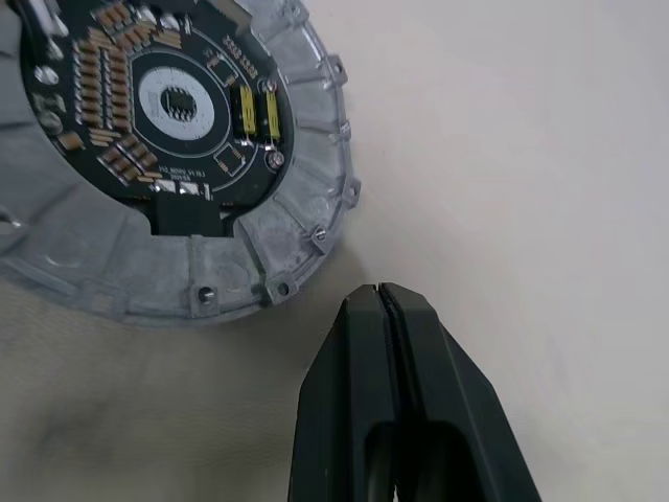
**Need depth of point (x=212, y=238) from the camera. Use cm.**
Point (x=212, y=238) sits about 8.1 centimetres away.

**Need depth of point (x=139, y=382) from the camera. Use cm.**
Point (x=139, y=382) sits about 8.6 centimetres away.

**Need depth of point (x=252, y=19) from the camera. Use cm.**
Point (x=252, y=19) sits about 9.6 centimetres away.

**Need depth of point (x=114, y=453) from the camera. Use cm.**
Point (x=114, y=453) sits about 8.0 centimetres away.

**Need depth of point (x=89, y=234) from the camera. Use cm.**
Point (x=89, y=234) sits about 6.7 centimetres away.

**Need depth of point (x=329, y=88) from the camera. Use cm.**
Point (x=329, y=88) sits about 10.6 centimetres away.

